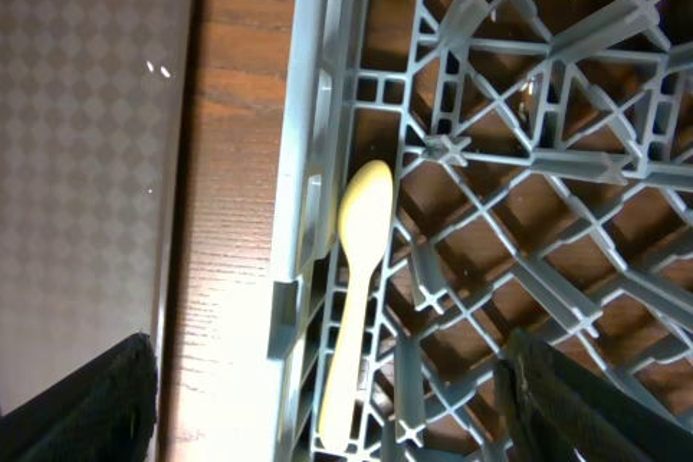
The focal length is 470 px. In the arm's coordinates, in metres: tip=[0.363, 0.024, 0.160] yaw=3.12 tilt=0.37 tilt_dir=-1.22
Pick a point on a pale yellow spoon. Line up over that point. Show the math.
Pale yellow spoon: at (364, 216)
Going straight down, the gripper lands at: (360, 251)
Offset right in the picture ≈ 0.002 m
Offset up in the picture ≈ 0.017 m
Picture right, in the arm's axes = (cos(yaw), sin(yaw)) = (cos(3.12), sin(3.12)) = (-1.000, 0.022)
Picture up, in the arm's axes = (-sin(yaw), cos(yaw)) = (-0.022, -1.000)
Move = offset right × picture right + offset up × picture up = 0.002 × (-1.000, 0.022) + 0.017 × (-0.022, -1.000) = (-0.002, -0.017) m
Target = tip + move = (0.363, 0.024) + (-0.002, -0.017) = (0.361, 0.007) m
Distance to move = √((-0.002)² + (-0.017)²) = 0.017 m
Already lined up (within 0.02 m)? 0.017 < 0.02, so yes
